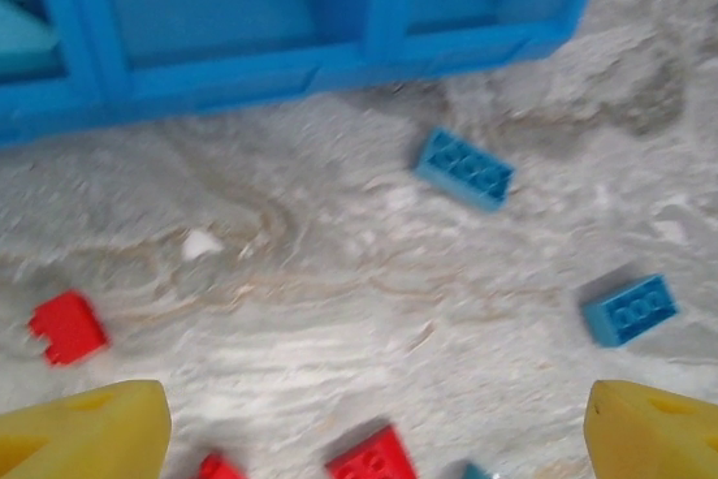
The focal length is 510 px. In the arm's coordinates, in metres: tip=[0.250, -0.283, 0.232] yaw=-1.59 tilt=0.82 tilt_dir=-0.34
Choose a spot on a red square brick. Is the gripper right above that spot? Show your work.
Red square brick: pixel (370, 471)
Where the gripper would land: (253, 391)
Gap right in the picture ≈ 0.063 m
Gap up in the picture ≈ -0.041 m
Picture right, in the arm's axes = (cos(yaw), sin(yaw)) = (cos(-1.59), sin(-1.59)) = (-0.019, -1.000)
Picture up, in the arm's axes = (-sin(yaw), cos(yaw)) = (1.000, -0.019)
Move = gap right × picture right + gap up × picture up = 0.063 × (-0.019, -1.000) + (-0.041) × (1.000, -0.019) = (-0.042, -0.062) m
New position = tip + move = (0.250, -0.283) + (-0.042, -0.062) = (0.208, -0.345) m
Length of the move = √((-0.042)² + (-0.062)²) = 0.075 m
Lined up (within 0.02 m)? 0.075 ≥ 0.02, so no
